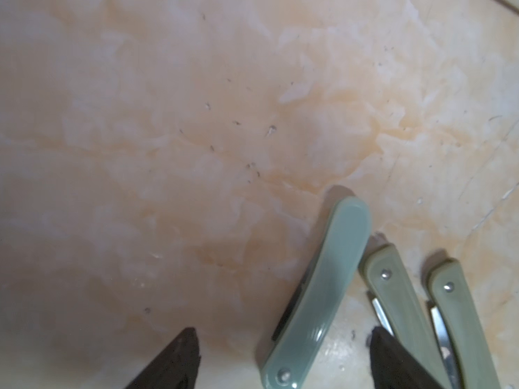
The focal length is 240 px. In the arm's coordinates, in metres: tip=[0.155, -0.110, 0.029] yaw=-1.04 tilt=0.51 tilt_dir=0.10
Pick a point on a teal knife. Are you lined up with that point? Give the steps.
Teal knife: pixel (317, 297)
Spot straight below the gripper: (271, 312)
Error right in the image ~ 0.020 m
Error up in the image ~ 0.009 m
Image right, in the arm's axes = (cos(yaw), sin(yaw)) = (cos(-1.04), sin(-1.04)) = (0.506, -0.862)
Image up, in the arm's axes = (-sin(yaw), cos(yaw)) = (0.862, 0.506)
Move = error right * image right + error up * image up = 0.020 * (0.506, -0.862) + 0.009 * (0.862, 0.506) = (0.018, -0.013) m
Goal = tip + move = (0.155, -0.110) + (0.018, -0.013) = (0.173, -0.123) m
Length of the move = sqrt(0.018**2 + (-0.013)**2) = 0.022 m
Lined up (within 0.02 m)? 0.022 >= 0.02, so no
